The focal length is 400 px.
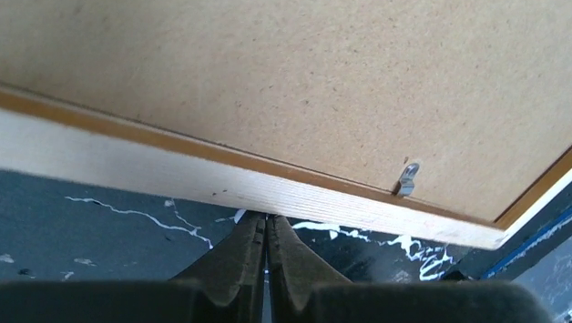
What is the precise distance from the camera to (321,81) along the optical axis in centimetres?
12.9

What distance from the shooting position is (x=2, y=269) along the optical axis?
12.3 cm

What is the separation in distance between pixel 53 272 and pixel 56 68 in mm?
78

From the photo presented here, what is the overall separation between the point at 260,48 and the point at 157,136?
40mm

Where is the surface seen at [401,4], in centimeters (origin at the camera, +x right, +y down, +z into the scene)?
(3.5, -4.8, 12.0)

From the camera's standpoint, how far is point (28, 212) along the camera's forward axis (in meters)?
0.114

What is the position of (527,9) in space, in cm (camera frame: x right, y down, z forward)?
(8.6, -5.4, 14.3)

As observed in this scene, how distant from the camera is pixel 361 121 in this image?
0.491 feet

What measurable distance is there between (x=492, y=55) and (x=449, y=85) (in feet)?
0.062

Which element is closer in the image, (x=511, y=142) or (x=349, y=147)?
(x=349, y=147)

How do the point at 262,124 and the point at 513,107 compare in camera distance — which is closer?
the point at 262,124

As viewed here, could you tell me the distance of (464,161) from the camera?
200 millimetres

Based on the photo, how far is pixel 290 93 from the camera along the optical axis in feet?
0.416

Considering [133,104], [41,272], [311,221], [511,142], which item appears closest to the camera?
[133,104]

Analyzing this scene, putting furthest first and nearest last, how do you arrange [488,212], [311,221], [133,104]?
[488,212] → [311,221] → [133,104]

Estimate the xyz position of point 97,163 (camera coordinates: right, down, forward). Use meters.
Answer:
(-0.053, 0.000, 0.109)

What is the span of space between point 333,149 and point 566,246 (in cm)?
33.4

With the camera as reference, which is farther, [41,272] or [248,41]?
[41,272]

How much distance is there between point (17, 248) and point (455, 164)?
0.618 feet

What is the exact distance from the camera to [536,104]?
7.46 inches

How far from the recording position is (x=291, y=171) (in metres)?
0.151

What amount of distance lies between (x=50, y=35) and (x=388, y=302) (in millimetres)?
92

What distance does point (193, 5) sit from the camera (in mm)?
96
